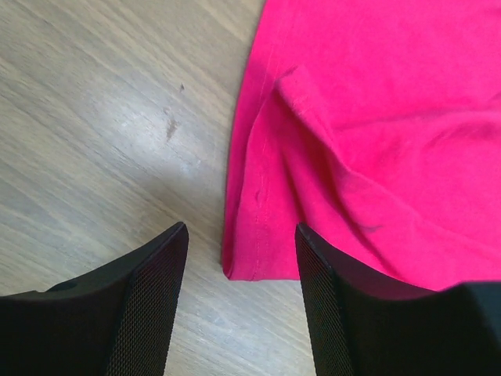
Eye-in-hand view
The red cloth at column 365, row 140 is on the left or the right of the end effector?
Right, as far as I can tell.
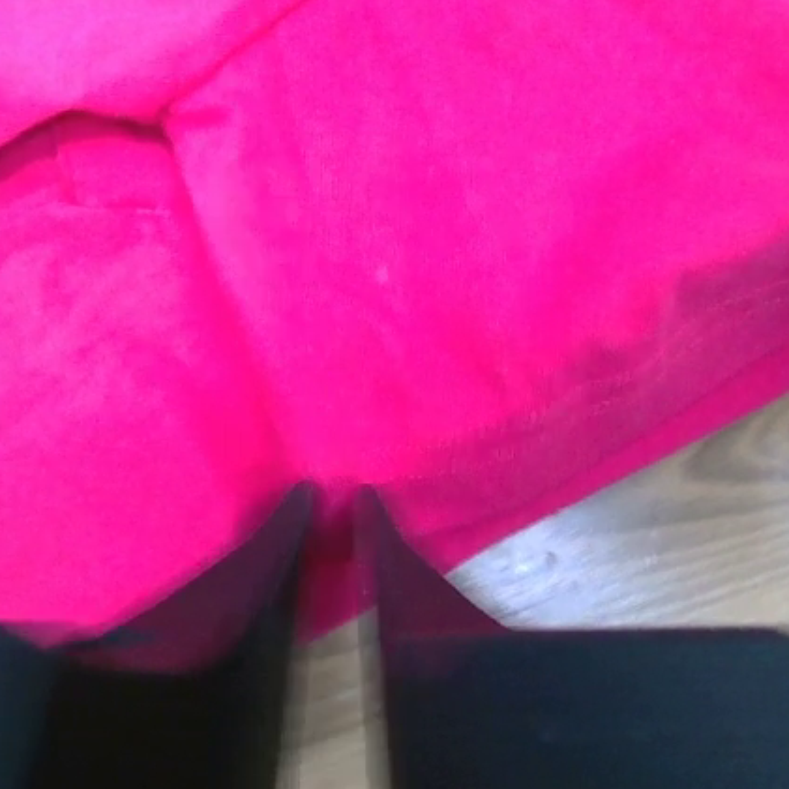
The red cloth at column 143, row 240 is on the left or the right of the end effector?
Left, as far as I can tell.
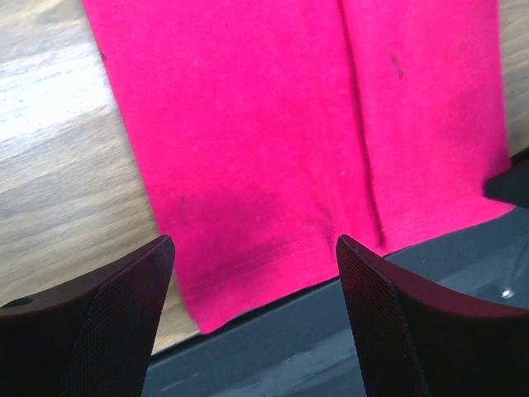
The red cloth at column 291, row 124 is on the left or the right of the end effector?
Right, as far as I can tell.
